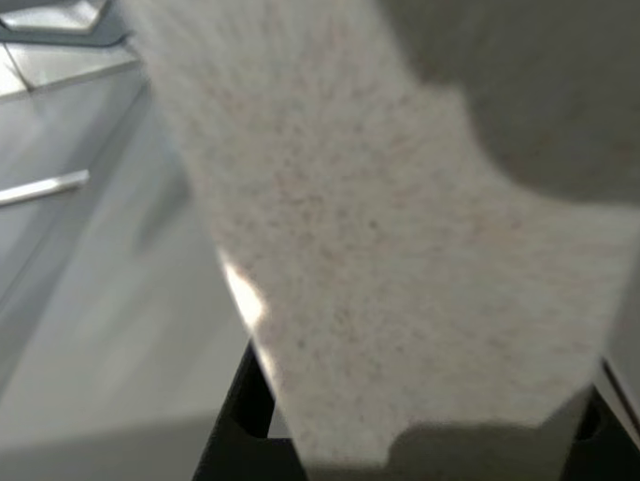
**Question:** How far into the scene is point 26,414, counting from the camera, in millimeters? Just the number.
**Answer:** 269

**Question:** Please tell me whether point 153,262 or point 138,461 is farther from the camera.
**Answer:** point 153,262

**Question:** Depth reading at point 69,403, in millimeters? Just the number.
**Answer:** 267

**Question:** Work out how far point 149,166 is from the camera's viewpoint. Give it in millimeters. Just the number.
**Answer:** 474

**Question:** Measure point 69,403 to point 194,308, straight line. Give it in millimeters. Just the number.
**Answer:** 72

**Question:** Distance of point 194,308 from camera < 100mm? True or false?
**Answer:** false

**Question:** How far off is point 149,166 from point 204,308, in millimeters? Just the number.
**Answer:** 209

